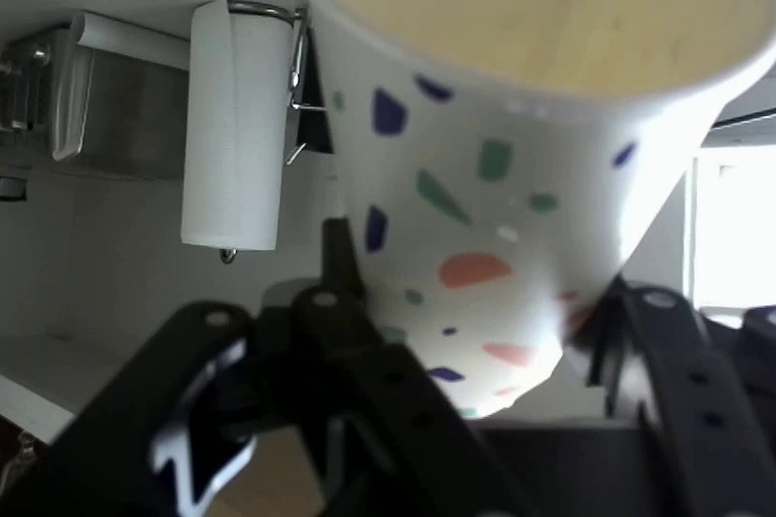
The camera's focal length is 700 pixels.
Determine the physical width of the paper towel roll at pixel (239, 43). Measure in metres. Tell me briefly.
Something like 0.114 m.

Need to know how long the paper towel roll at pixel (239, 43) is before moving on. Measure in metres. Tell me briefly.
Maybe 0.273 m.

